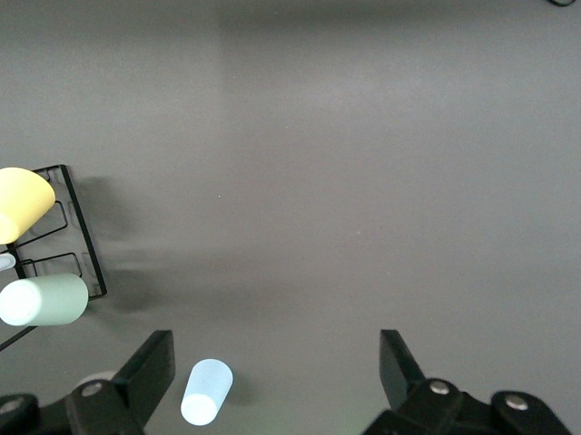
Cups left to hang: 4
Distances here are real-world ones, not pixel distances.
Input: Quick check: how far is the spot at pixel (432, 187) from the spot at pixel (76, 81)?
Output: Just about 57.9 centimeters.
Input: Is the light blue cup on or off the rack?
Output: off the rack
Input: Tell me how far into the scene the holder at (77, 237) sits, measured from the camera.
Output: Roughly 58.6 centimeters.
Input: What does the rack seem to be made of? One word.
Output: metal
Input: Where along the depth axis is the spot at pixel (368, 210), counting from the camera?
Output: It's about 57.0 centimeters away.
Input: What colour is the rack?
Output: black
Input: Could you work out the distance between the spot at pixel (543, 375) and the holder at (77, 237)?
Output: Roughly 85.2 centimeters.
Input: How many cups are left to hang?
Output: 4 cups
